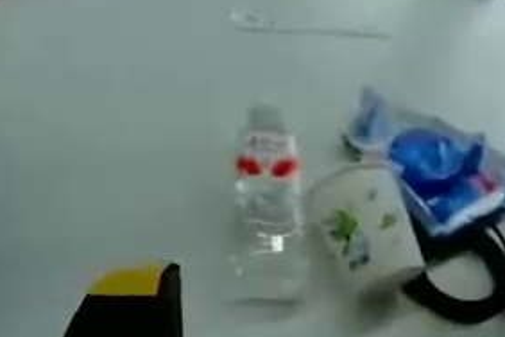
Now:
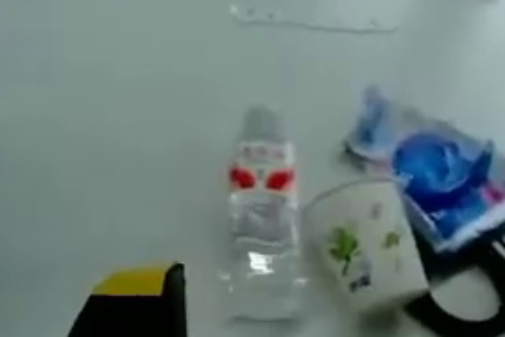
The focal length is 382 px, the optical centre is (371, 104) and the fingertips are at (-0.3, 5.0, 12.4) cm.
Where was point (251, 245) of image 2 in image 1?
[258, 226]
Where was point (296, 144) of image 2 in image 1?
[297, 137]
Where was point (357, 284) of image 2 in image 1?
[357, 262]
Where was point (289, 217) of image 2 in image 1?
[292, 202]
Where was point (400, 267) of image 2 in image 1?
[397, 246]
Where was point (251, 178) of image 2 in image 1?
[257, 166]
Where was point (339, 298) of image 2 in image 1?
[339, 278]
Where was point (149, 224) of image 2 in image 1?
[151, 218]
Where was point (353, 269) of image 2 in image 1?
[353, 249]
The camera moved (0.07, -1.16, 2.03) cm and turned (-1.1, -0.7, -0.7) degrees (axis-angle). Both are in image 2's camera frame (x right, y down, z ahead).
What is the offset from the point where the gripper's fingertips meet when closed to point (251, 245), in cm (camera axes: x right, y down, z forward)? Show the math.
Match in image 1: (258, 226)
Lens distortion: too large to triangulate
Depth: about 20.5 cm
Right of the camera: about -7.1 cm
Down from the camera: about 8.3 cm
From the fingertips = (right, down, depth) - fingertips = (-7.1, 8.3, 20.5) - (-0.3, 5.0, 12.4) = (-6.8, 3.3, 8.1) cm
Is that point where the fingertips would close? no
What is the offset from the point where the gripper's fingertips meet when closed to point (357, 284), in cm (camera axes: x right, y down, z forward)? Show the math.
Match in image 1: (357, 262)
Lens distortion: too large to triangulate
Depth: about 21.1 cm
Right of the camera: about -0.9 cm
Down from the camera: about 10.7 cm
From the fingertips = (right, down, depth) - fingertips = (-0.9, 10.7, 21.1) - (-0.3, 5.0, 12.4) = (-0.6, 5.7, 8.7) cm
Is that point where the fingertips would close? no
